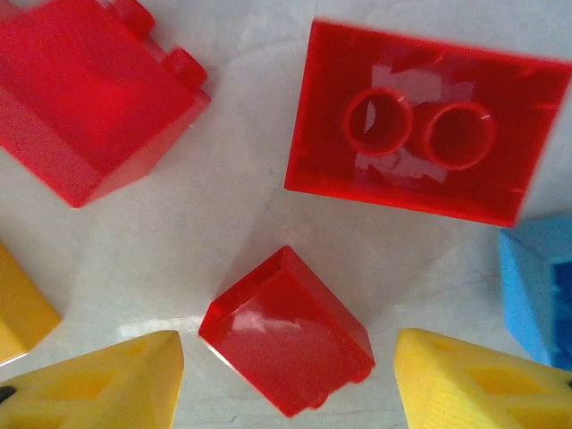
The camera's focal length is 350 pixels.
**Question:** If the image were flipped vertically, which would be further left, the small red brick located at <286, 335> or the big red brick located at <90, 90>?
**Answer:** the big red brick

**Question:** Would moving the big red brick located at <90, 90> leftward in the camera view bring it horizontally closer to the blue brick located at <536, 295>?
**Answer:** no

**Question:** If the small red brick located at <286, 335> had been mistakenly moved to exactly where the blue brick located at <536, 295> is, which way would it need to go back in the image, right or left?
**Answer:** left

